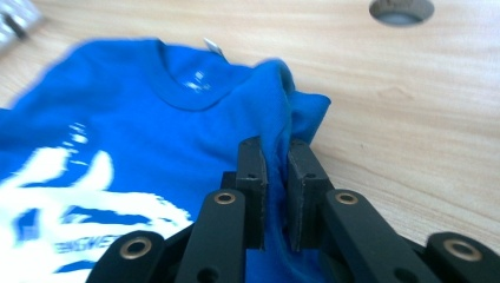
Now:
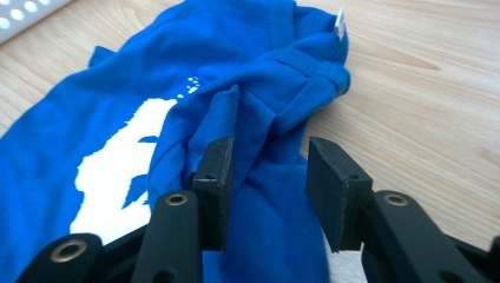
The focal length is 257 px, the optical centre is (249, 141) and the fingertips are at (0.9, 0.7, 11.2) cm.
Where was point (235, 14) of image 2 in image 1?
[112, 60]
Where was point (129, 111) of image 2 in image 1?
[18, 162]
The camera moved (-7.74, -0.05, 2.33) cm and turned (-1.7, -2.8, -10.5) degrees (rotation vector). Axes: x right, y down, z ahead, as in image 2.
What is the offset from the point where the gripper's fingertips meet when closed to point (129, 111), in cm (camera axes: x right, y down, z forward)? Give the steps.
Same point in image 1: (18, 162)
Lens distortion: small
Corrected for the turn = (18, 162) rotated by (1.7, 2.8, 10.5) degrees = (40, 114)
Shift in x = 40 - 129 = -89 px
Pixels from centre = 40 - 249 = -209 px
Depth = (focal length * move right - pixels from centre * move ahead) / shift = (257 * (-7.74) - (-209) * 2.33) / (-89) = (-1989.18 - (-486.97)) / (-89) = -1502.21 / (-89) = 16.9 cm
Right of the camera = (x - centre x) * depth / focal length = (129 - 249) * 16.9 / 257 = -7.9 cm
Down from the camera = (y - centre y) * depth / focal length = (111 - 141) * 16.9 / 257 = -2.0 cm
Offset = (right, down, depth) - fingertips = (-7.9, -2.0, 16.9) - (0.9, 0.7, 11.2) = (-8.8, -2.7, 5.7) cm
Between the fingers? no
